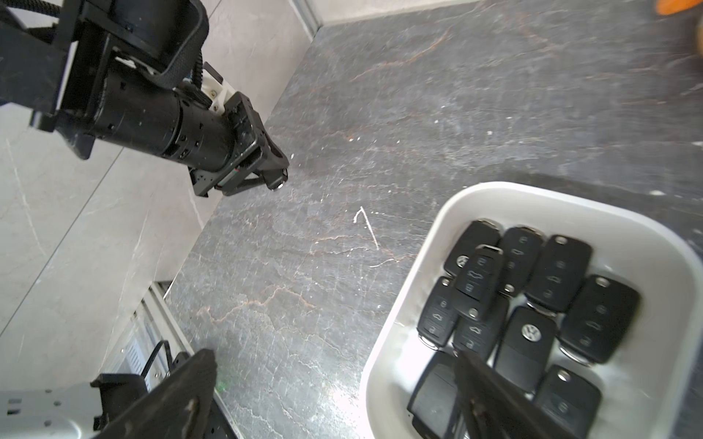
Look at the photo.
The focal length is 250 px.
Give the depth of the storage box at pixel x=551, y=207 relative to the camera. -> Estimated at 210 mm.
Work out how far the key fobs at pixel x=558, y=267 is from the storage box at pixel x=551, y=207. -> About 53 mm.
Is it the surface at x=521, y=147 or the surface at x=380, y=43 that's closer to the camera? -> Pretty sure it's the surface at x=521, y=147.
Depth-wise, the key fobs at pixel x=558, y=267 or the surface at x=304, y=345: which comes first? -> Going with the key fobs at pixel x=558, y=267.
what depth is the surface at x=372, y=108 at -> It's 429 mm away.
